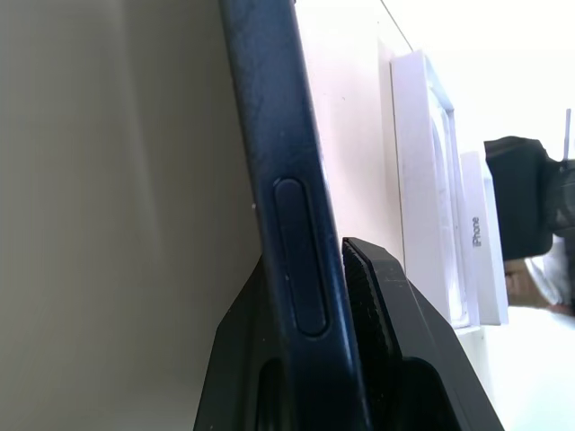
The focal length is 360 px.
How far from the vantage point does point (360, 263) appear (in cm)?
7.5

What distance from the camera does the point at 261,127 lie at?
2.17 inches

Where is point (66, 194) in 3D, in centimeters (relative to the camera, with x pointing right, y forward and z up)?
(-4.4, 7.0, 0.5)

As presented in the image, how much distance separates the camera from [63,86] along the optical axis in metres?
0.07

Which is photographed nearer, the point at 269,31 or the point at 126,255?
the point at 269,31

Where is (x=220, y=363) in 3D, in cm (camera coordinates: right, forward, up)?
(-1.2, 6.2, -2.5)

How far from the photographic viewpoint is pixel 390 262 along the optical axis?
7.7cm

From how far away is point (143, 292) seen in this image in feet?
0.25

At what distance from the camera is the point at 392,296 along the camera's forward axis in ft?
0.22

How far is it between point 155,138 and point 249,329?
50mm

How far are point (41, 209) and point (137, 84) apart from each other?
1.39 inches

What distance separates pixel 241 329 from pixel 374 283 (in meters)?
0.03

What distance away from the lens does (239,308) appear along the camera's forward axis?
2.71 inches

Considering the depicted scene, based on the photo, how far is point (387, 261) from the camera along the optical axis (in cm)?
7.7

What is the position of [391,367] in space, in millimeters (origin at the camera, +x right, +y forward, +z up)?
(17, 59, -25)

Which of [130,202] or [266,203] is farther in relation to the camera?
[130,202]

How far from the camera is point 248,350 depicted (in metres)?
0.06

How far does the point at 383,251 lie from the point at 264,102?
1.76 inches

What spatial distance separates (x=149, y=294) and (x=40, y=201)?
0.03 m
